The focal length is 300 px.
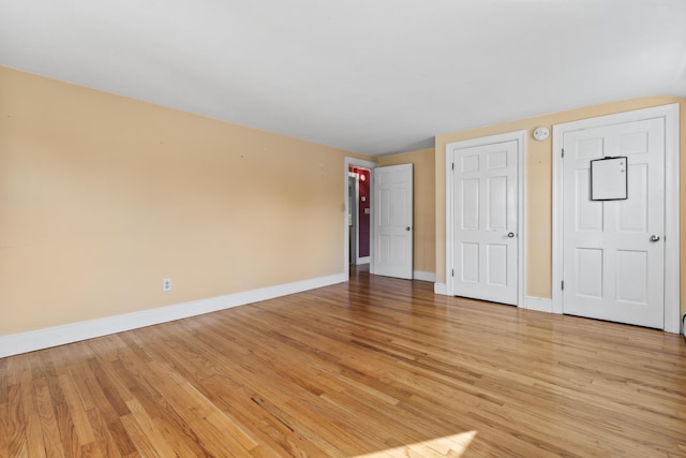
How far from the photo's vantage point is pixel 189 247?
3588mm

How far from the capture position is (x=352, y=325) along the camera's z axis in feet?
10.6

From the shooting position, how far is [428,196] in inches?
217

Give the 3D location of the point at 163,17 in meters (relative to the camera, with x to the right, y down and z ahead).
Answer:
(-1.13, -1.33, 1.91)

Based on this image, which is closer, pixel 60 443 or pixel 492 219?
pixel 60 443

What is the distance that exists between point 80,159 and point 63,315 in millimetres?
1449

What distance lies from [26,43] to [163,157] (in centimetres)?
133

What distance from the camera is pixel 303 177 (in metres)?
4.88

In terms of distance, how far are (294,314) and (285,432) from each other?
204 cm

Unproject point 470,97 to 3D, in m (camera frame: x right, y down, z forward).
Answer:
(1.31, -1.36, 3.14)

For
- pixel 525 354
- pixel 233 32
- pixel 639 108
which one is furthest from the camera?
pixel 639 108

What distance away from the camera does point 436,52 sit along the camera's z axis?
7.58 ft

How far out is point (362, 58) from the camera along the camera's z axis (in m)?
2.39

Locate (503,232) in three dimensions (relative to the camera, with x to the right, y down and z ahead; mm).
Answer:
(2114, 42, 4012)

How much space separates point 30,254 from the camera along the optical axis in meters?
2.62

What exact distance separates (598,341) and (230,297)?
13.0ft

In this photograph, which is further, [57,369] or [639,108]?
[639,108]

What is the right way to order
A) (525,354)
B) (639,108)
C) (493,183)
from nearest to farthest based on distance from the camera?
1. (525,354)
2. (639,108)
3. (493,183)

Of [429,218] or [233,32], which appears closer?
[233,32]

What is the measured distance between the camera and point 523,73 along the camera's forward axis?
264 centimetres

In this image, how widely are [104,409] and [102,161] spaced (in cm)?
229

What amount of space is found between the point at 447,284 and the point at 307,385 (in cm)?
304

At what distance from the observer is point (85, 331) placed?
9.38ft
